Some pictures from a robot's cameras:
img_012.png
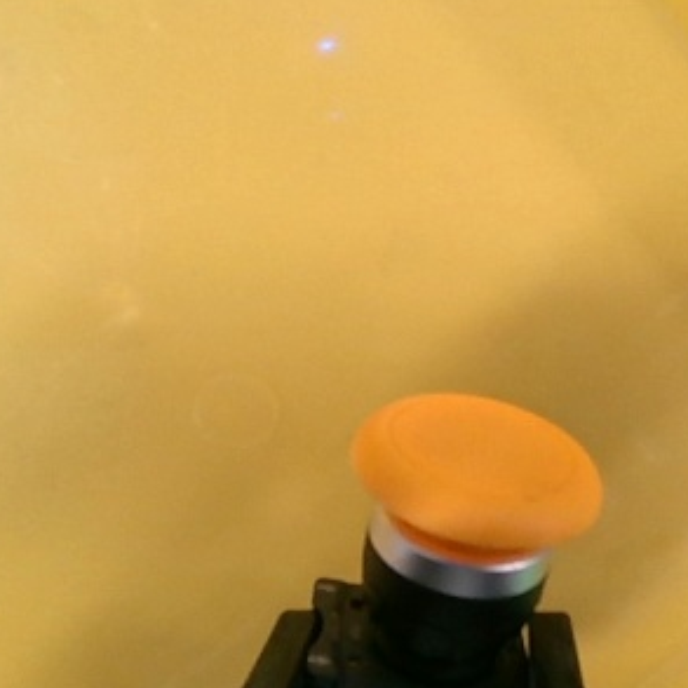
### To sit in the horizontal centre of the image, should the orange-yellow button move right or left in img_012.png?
Left.

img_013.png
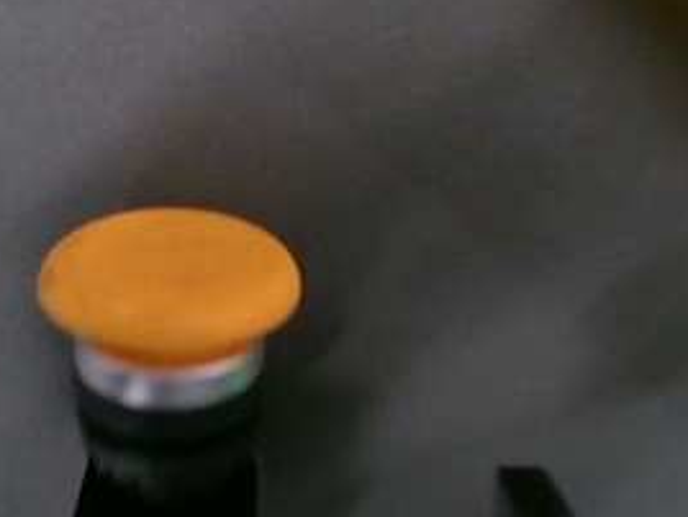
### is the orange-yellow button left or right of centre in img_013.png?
Left.

